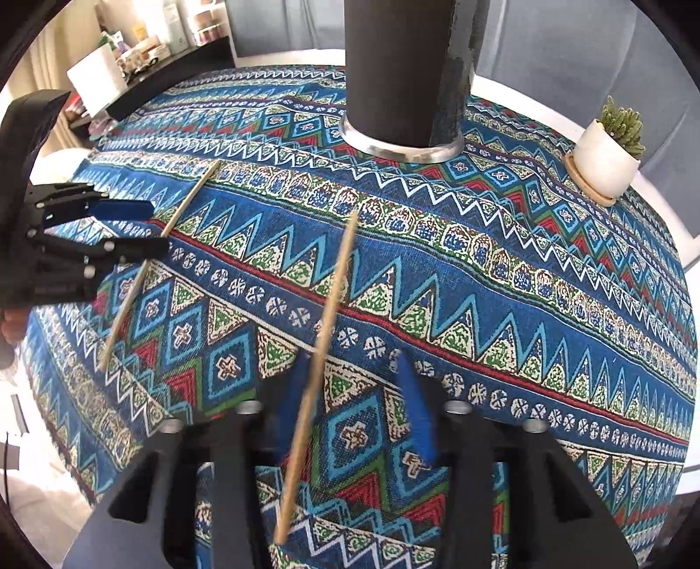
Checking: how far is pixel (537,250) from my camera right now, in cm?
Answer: Around 15.7 cm
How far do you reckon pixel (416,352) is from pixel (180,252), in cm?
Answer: Around 16.6 cm
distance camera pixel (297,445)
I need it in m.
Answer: Around 0.108 m
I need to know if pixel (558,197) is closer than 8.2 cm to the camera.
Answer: No
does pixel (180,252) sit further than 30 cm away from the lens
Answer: No
